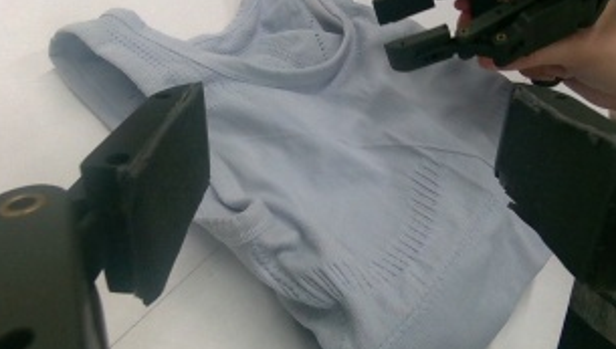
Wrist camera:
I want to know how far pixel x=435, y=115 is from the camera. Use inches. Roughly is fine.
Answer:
13in
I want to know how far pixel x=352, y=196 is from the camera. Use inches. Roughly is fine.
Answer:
11in
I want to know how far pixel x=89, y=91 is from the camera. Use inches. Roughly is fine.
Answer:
11in
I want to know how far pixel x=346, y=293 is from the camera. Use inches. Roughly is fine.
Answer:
9in
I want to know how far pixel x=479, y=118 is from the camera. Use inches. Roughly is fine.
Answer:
14in
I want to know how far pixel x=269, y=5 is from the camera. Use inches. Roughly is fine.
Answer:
14in
